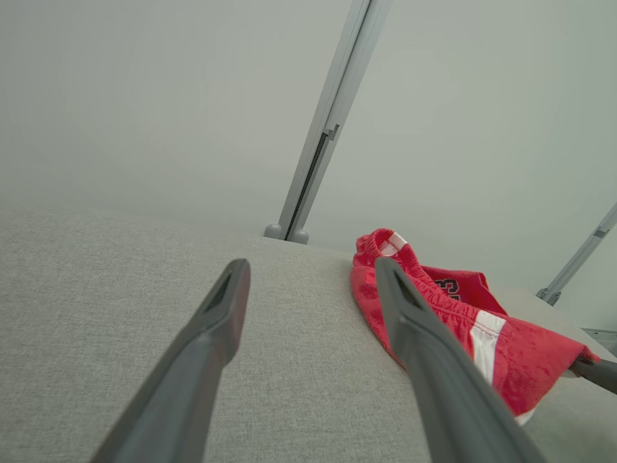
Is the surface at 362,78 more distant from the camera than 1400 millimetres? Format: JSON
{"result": false}

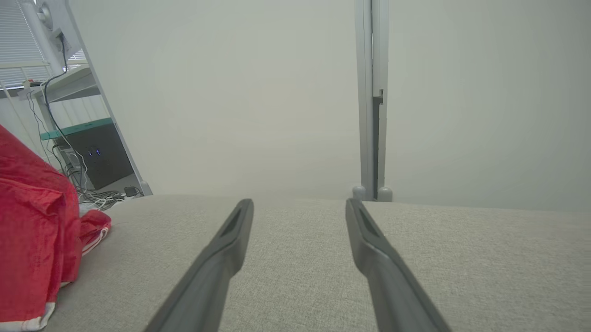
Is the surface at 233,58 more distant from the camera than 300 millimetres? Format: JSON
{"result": true}

